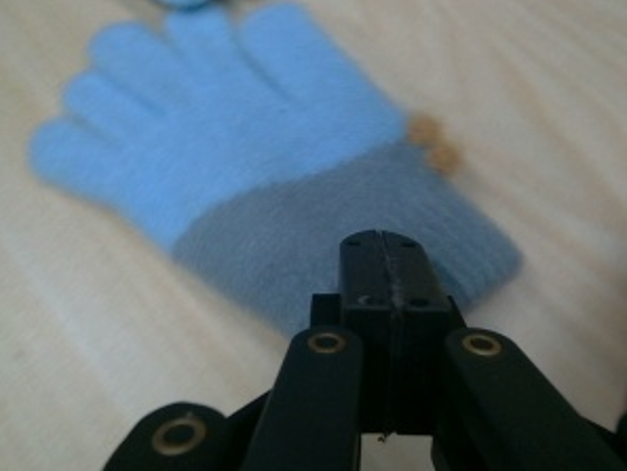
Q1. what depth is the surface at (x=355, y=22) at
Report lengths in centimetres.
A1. 15.2 centimetres

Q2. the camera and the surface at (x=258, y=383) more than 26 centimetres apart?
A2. nope

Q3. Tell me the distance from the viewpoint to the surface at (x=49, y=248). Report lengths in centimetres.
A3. 13.0 centimetres

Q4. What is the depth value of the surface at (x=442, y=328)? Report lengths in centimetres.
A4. 7.4 centimetres

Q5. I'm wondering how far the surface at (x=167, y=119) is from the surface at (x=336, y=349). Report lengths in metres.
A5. 0.087 metres

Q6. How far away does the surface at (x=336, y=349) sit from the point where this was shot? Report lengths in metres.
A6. 0.068 metres

